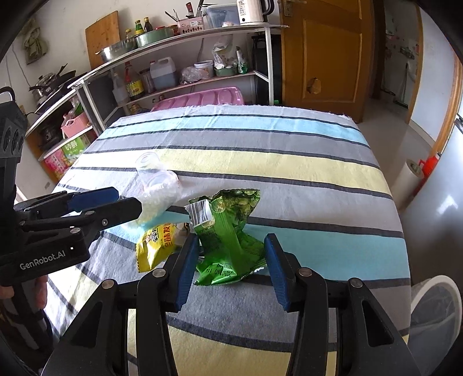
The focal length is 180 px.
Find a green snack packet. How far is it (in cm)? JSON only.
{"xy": [233, 253], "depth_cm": 11.1}
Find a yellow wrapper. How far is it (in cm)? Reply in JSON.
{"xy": [161, 240], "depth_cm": 13.0}
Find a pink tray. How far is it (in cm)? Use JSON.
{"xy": [224, 95], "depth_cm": 87.5}
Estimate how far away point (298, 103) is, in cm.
102.6
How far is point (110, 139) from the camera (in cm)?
32.5
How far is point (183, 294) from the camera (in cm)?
7.3
